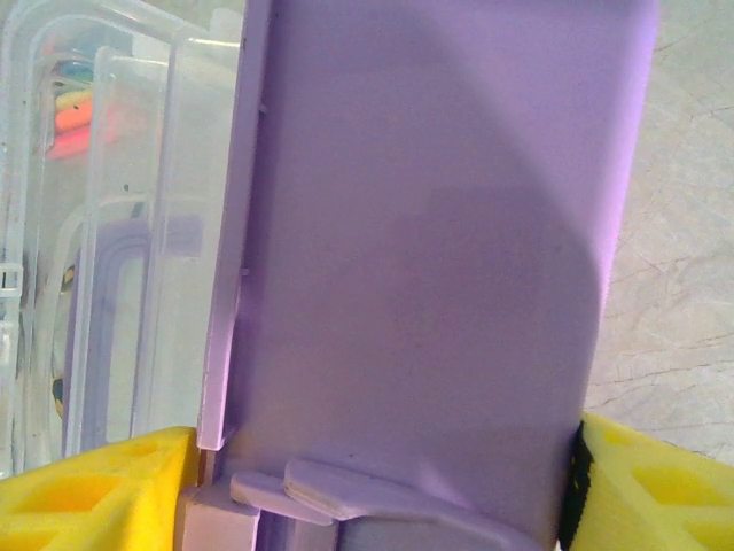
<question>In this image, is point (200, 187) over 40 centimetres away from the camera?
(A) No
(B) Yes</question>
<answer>A</answer>
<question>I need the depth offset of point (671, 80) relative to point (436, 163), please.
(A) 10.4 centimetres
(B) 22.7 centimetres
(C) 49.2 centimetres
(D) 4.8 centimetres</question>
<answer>A</answer>
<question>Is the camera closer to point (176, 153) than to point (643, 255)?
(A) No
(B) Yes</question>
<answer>A</answer>
